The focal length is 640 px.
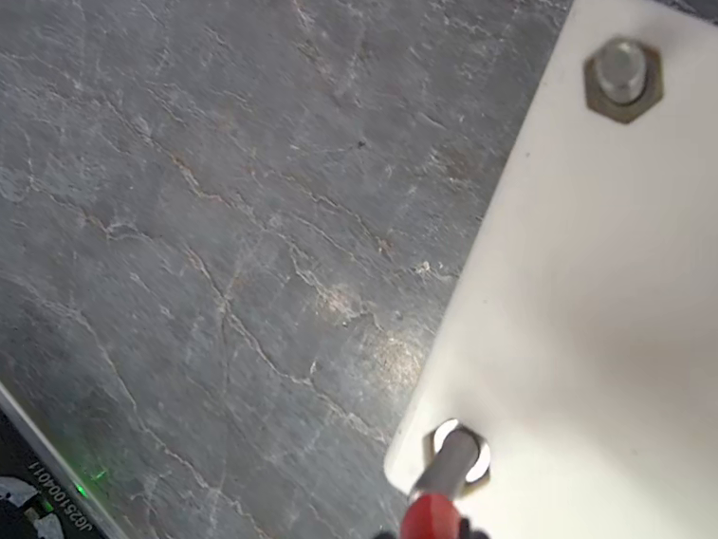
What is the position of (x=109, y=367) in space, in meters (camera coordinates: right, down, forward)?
(-0.117, 0.042, 0.325)

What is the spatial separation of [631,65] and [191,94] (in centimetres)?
21.7

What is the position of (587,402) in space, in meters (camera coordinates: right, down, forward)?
(0.046, 0.024, 0.124)

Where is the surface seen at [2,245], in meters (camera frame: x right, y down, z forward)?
(-0.178, -0.014, 0.344)

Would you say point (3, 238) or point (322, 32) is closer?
point (322, 32)

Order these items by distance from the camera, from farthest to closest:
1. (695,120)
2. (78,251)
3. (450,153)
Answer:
(78,251)
(450,153)
(695,120)

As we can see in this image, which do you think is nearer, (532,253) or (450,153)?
(532,253)

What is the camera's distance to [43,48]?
1.034 ft

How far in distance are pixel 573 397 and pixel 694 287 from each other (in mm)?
31

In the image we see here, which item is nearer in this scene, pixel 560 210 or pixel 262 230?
pixel 560 210

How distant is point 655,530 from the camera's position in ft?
0.401

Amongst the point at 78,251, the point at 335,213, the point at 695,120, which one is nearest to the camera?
the point at 695,120

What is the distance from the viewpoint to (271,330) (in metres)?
0.284

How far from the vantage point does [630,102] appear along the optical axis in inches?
4.43

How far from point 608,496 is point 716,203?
5.7 cm

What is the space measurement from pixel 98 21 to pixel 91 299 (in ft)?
0.400

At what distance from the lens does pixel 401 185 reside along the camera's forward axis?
0.250 meters

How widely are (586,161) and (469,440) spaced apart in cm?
5.9

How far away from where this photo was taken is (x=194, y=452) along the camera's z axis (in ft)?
1.018

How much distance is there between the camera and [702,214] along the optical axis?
11.1cm

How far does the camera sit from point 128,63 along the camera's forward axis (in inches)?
11.66

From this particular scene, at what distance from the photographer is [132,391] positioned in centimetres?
32.1

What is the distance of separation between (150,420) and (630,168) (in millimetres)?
264
